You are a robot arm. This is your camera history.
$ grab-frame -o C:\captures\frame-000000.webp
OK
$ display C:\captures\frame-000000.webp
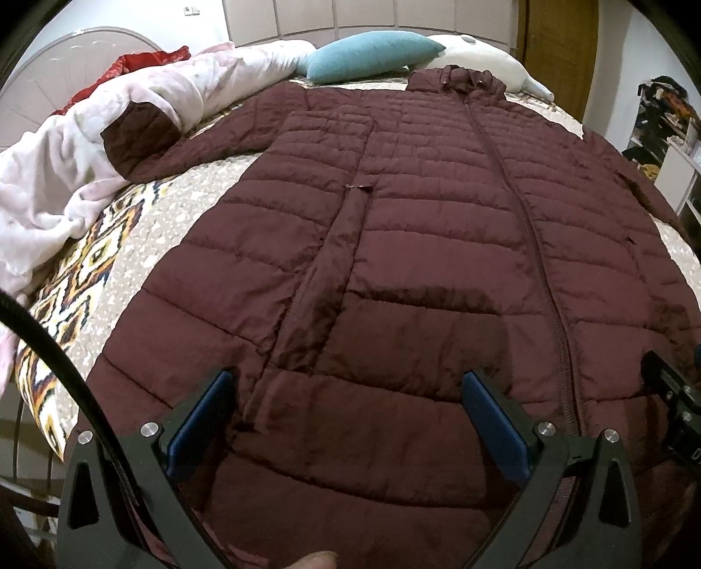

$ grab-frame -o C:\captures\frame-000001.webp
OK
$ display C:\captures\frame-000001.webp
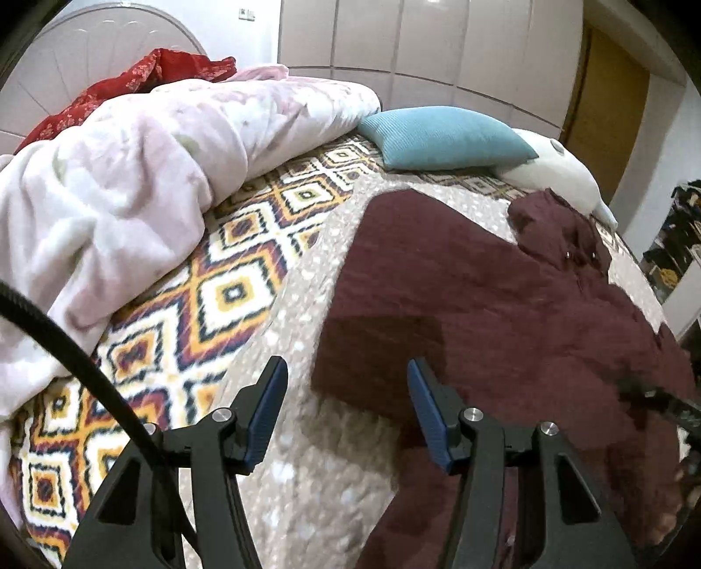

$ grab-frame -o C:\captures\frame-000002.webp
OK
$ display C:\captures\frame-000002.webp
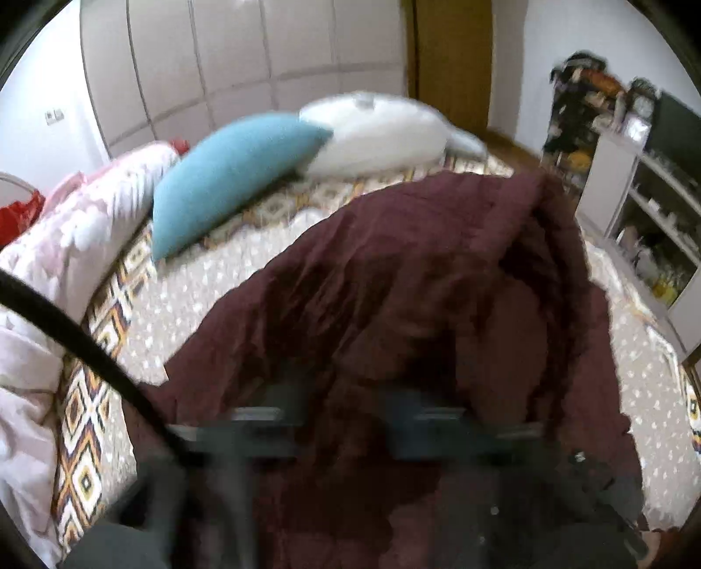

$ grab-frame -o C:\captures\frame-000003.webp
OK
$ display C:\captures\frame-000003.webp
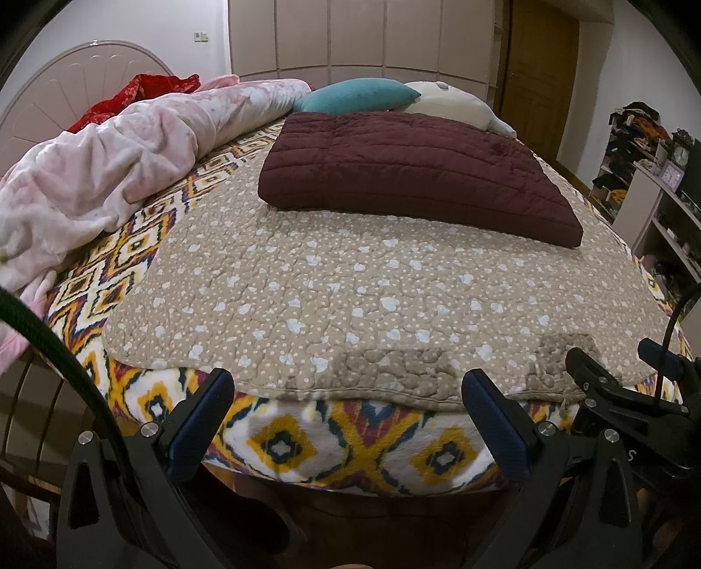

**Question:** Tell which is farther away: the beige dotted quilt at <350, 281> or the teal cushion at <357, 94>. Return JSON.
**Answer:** {"value": "teal cushion"}

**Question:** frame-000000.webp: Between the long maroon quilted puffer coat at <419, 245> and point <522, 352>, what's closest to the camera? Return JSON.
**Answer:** {"value": "point <522, 352>"}

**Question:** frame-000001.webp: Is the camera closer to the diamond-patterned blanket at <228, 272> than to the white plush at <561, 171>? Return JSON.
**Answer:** {"value": true}

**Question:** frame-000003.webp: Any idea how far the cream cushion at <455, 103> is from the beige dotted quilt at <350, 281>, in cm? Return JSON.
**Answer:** {"value_cm": 91.7}

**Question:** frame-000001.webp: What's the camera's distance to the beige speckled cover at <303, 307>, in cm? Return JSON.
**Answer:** {"value_cm": 27.5}

